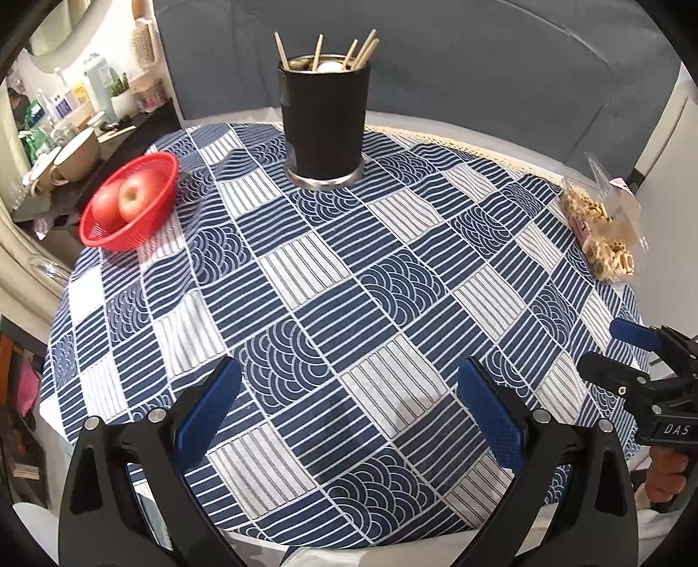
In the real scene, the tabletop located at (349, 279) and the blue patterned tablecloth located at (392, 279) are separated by 0.04 m, point to point.
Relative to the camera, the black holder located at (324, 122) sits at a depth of 0.25 m.
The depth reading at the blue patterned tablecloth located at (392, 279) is 0.27 m.
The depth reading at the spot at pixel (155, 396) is 0.19 m.
